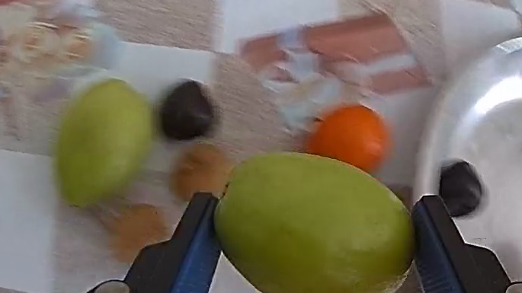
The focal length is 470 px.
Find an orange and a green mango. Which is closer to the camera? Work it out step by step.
Orange: at (351, 133), depth ≈ 19.2 cm
Green mango: at (309, 229), depth ≈ 9.5 cm
Comparison: 9.5 < 19.2
Answer: green mango
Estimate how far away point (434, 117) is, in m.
0.209
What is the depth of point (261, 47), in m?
0.231
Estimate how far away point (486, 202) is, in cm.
23.4
